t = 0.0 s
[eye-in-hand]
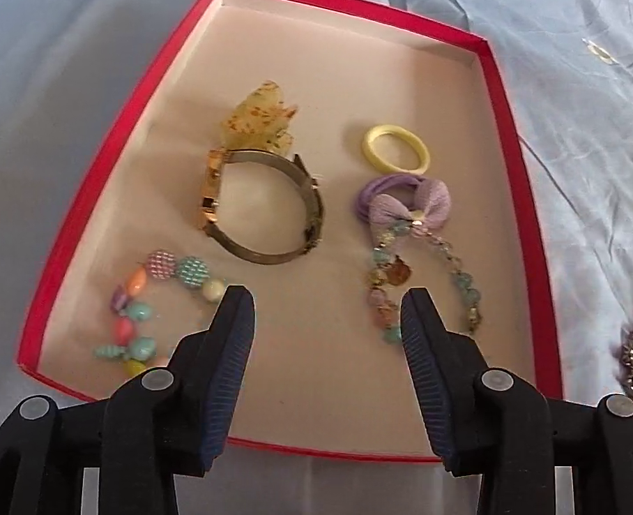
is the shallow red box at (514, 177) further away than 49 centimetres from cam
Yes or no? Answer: No
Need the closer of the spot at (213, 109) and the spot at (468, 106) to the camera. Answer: The spot at (213, 109)
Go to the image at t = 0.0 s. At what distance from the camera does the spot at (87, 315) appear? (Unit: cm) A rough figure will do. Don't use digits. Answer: Sixteen centimetres
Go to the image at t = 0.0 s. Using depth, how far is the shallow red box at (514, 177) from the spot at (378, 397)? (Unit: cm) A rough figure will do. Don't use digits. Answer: Fourteen centimetres
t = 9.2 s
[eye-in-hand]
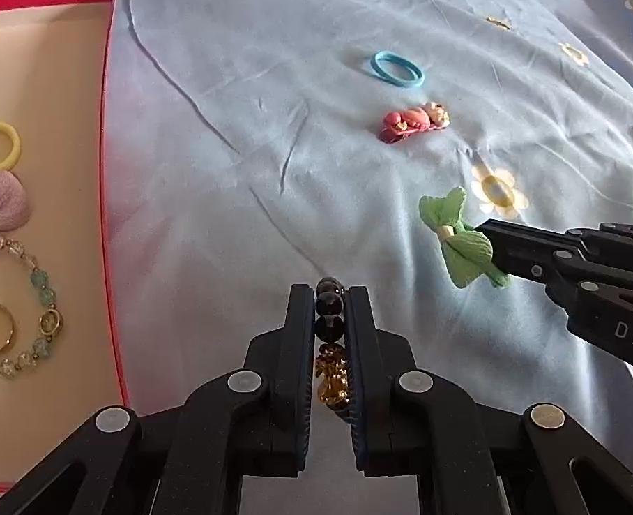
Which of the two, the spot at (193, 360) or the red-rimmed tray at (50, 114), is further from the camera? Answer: The red-rimmed tray at (50, 114)
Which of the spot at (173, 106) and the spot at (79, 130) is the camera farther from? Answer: The spot at (173, 106)
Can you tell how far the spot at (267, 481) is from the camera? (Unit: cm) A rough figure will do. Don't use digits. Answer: Fifteen centimetres
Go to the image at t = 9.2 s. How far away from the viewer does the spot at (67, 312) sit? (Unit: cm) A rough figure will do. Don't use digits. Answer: Sixteen centimetres
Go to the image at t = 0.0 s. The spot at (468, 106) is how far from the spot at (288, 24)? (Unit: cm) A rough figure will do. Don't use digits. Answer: Fourteen centimetres
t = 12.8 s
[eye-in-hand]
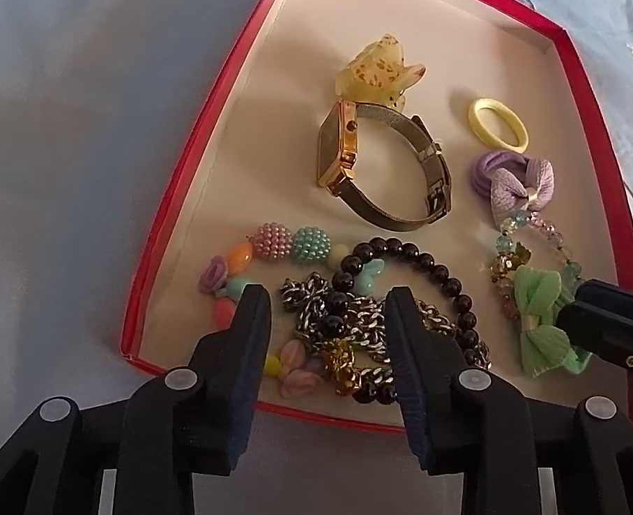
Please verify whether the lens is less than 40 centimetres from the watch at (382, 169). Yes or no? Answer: Yes
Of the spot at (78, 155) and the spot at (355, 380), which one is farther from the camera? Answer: The spot at (78, 155)
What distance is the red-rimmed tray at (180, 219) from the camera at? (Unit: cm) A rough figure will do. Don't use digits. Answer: Thirteen centimetres
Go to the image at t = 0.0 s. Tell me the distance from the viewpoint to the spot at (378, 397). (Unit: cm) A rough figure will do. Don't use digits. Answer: Seventeen centimetres
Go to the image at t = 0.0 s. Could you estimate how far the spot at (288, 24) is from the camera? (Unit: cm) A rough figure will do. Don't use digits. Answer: Twenty-seven centimetres
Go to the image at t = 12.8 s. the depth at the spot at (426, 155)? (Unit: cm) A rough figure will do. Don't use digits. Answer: Nineteen centimetres
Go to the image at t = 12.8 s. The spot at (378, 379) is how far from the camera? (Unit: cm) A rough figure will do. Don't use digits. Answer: Fourteen centimetres
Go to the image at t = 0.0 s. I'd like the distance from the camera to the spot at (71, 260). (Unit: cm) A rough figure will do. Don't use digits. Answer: Sixteen centimetres
